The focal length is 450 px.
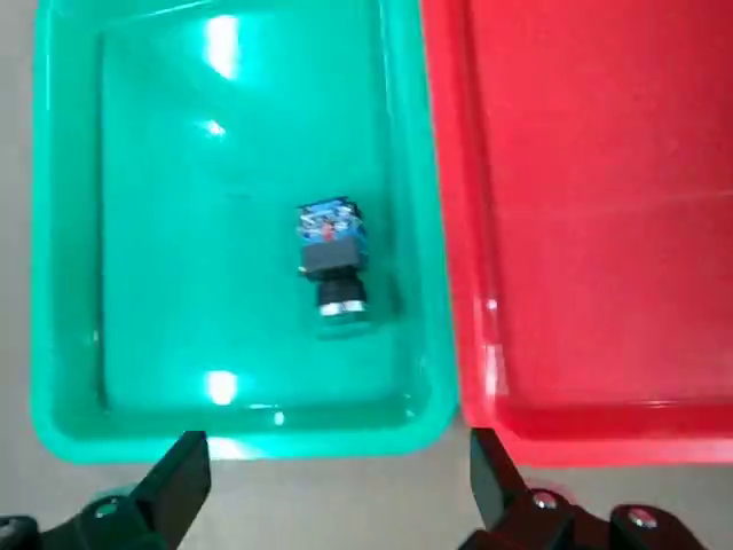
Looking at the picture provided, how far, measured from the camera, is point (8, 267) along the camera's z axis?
1.073 ft

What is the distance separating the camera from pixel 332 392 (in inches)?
10.68

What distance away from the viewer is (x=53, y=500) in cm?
30.0

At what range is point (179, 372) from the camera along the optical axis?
11.46 inches

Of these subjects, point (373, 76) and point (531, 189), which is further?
point (373, 76)

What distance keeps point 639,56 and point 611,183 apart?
78 millimetres

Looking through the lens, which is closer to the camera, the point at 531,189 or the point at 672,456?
the point at 672,456

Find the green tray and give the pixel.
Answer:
(173, 275)

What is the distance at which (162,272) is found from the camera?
30.1 cm

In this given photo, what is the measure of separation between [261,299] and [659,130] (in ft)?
0.847

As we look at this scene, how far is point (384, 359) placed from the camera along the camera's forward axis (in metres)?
0.268

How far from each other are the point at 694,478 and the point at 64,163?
42.9cm

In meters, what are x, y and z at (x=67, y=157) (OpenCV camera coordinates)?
(-0.207, -0.082, 0.303)

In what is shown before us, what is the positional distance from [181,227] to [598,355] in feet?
0.897

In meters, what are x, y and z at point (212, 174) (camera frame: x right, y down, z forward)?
(-0.106, -0.070, 0.302)

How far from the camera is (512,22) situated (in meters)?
0.274

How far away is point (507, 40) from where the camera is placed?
27.4cm

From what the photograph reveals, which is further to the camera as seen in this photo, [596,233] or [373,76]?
[373,76]
